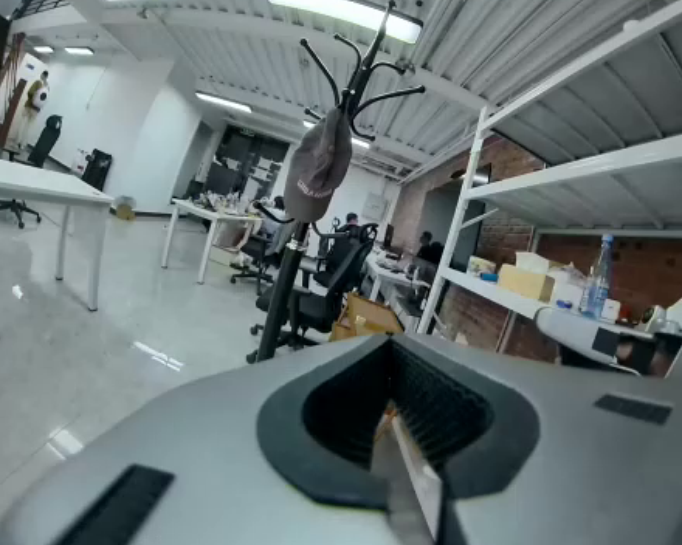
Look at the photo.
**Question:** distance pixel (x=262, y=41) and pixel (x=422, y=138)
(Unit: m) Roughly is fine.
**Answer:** 2.7

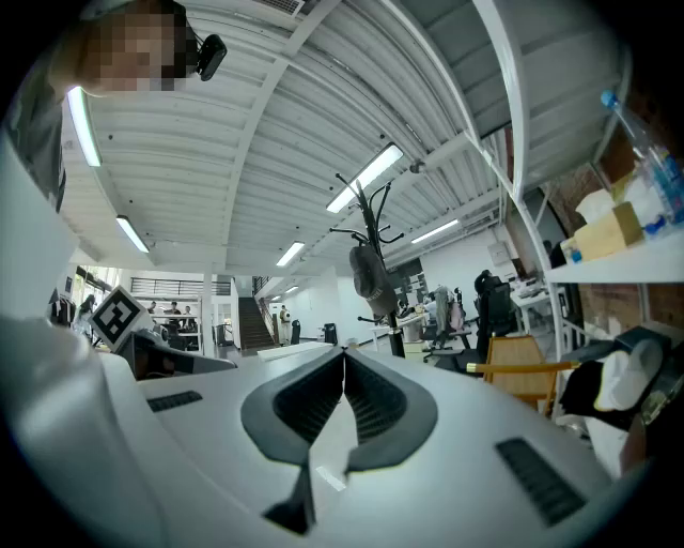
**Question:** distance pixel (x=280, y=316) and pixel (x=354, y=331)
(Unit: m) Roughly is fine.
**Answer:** 2.3

